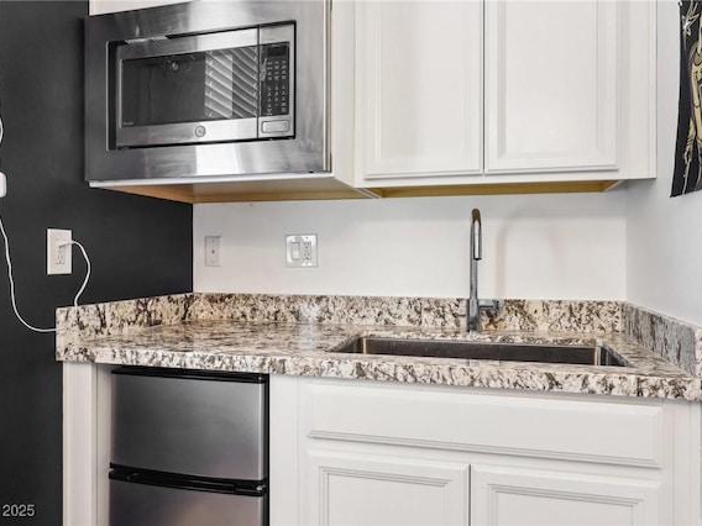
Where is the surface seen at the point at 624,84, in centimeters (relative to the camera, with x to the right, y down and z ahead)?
(70, -46, 129)

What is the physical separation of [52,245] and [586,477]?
1.37m

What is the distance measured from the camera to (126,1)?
58.1 inches

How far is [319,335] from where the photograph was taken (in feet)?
5.08

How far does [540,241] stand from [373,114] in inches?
26.7

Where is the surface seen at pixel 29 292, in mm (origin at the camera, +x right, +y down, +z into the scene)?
(-788, 71, 1261)

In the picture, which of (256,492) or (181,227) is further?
(181,227)

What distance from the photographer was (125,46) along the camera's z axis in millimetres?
1439

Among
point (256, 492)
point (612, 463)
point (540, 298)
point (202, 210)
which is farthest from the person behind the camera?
point (202, 210)

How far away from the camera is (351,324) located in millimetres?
1773

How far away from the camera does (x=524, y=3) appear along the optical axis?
4.40ft

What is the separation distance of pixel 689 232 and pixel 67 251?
4.85 ft

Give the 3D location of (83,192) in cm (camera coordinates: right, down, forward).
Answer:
(-75, -20, 144)

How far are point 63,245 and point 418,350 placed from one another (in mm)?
1045

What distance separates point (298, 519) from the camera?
3.89ft

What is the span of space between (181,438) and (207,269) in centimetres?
81

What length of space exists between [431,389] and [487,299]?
621mm

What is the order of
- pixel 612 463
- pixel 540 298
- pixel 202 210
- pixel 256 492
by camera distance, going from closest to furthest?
pixel 612 463
pixel 256 492
pixel 540 298
pixel 202 210

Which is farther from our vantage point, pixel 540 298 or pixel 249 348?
pixel 540 298

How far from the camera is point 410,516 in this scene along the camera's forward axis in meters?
1.12

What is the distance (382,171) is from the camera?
4.76 feet

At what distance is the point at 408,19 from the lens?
142 centimetres

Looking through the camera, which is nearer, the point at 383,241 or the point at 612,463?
the point at 612,463
